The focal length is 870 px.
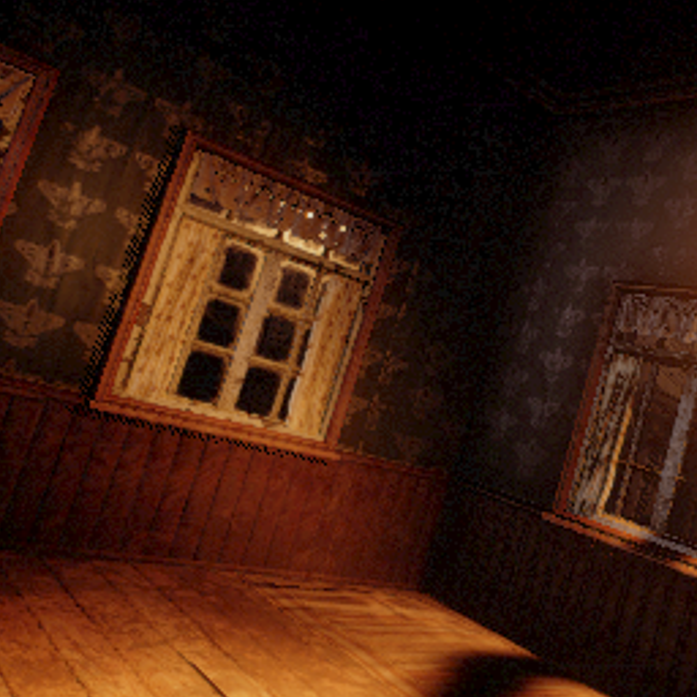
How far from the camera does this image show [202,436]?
5572 millimetres

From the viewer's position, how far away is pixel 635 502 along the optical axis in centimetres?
2161

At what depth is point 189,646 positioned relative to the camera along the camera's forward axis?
4.21m

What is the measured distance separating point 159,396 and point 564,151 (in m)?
3.47

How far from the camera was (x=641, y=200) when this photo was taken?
225 inches

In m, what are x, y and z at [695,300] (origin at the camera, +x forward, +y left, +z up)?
(5.04, -2.14, 0.29)

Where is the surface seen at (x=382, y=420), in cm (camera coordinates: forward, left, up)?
(623, -28, -49)

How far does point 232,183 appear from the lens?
543 centimetres

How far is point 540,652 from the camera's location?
5.43 metres

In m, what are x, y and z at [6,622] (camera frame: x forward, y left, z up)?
(4.04, 1.34, -1.11)

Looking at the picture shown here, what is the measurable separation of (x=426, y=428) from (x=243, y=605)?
193 cm

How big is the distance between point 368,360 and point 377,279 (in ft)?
1.88

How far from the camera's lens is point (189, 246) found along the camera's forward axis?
17.6 feet

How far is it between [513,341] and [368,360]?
1.14m

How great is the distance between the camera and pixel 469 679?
4.49m

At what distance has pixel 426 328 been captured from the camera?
6319mm

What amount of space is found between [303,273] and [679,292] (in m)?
19.3
